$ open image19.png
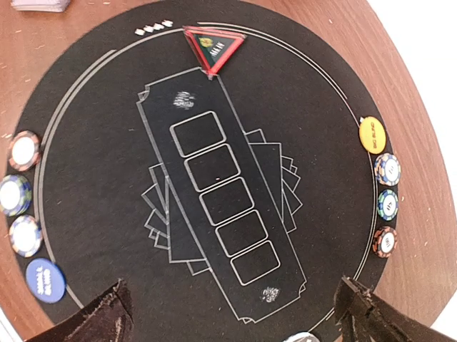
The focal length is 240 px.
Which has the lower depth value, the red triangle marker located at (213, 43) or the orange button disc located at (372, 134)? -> the red triangle marker
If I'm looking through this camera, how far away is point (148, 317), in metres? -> 0.203 m
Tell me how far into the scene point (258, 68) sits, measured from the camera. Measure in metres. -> 0.251 m
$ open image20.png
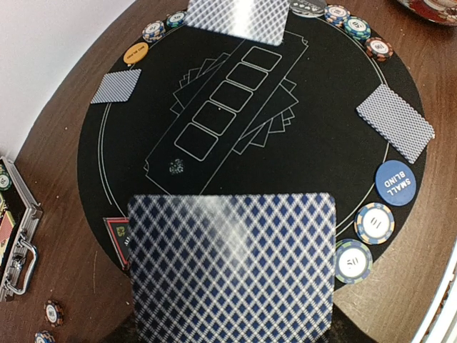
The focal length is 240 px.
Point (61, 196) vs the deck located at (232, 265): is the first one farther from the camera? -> yes
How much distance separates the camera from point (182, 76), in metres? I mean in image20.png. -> 0.308 m
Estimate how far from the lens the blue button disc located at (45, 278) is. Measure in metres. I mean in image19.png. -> 0.177 m
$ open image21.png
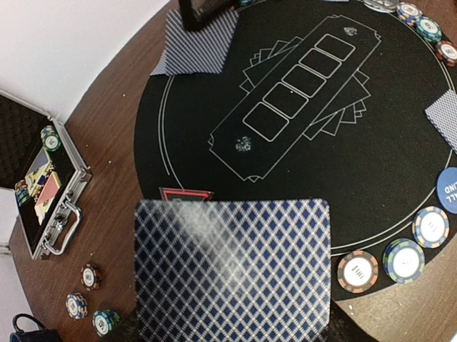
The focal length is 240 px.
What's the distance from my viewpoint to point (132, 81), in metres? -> 0.372 m
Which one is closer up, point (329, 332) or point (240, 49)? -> point (329, 332)
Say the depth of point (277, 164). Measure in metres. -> 0.247 m
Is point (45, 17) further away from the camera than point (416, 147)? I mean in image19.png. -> no
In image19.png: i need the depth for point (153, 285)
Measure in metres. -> 0.208 m
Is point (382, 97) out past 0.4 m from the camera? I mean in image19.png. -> no
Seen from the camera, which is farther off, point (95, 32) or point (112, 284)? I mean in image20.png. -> point (95, 32)
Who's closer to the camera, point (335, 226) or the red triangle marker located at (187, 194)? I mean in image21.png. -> point (335, 226)
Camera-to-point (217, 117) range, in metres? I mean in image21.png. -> 0.287 m
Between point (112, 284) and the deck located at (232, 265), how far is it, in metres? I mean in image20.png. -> 0.254 m
